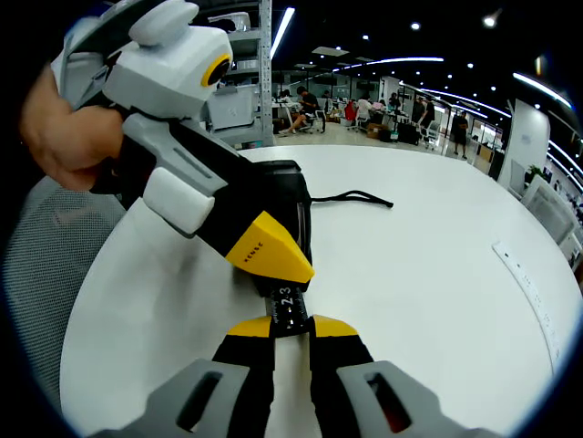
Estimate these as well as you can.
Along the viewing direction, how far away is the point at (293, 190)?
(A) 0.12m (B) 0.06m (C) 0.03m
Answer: A
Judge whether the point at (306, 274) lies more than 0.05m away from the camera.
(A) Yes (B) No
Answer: A
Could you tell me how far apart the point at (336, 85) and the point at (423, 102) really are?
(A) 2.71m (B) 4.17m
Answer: A
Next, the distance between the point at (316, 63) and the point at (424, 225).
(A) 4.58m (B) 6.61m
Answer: B
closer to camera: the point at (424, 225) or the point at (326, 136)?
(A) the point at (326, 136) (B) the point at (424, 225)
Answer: B
